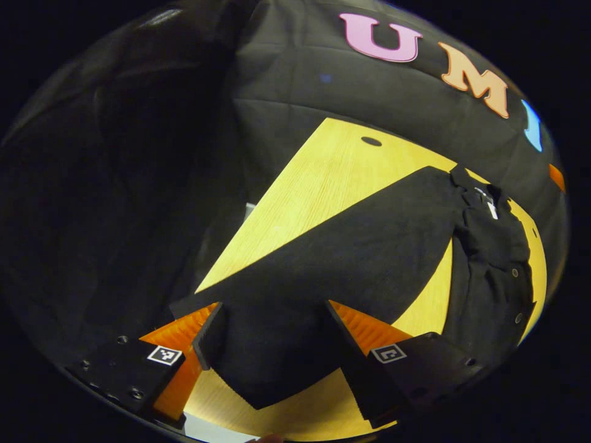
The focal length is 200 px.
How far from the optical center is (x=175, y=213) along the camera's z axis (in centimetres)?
49.9

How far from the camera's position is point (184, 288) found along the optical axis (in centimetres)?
56.7

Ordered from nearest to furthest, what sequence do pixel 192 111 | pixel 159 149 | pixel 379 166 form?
pixel 379 166 → pixel 159 149 → pixel 192 111

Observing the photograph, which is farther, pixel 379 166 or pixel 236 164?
pixel 236 164

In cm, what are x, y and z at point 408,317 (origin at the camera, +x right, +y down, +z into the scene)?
(9.8, 8.9, 12.5)

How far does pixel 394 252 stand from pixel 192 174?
60.1 cm

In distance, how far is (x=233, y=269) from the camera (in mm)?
139

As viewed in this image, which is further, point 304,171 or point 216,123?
point 216,123

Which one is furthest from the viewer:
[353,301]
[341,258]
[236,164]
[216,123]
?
[236,164]

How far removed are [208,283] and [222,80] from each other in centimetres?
80.4

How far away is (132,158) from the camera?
28.6 centimetres

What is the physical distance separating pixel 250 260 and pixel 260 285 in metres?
0.025

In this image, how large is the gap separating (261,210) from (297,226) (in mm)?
39

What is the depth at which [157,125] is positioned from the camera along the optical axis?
32.4 cm

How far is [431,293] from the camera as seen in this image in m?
0.142

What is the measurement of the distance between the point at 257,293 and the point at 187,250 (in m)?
0.559

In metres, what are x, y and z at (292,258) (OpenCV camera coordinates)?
(-0.002, 0.033, 0.154)

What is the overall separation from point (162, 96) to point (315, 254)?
505mm

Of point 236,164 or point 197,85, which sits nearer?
point 197,85

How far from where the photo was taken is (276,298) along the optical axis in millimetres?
128

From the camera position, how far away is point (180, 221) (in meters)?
0.523

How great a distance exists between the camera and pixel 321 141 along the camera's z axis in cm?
33.4

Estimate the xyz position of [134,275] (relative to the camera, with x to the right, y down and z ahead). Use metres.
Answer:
(-0.408, 0.159, 0.355)
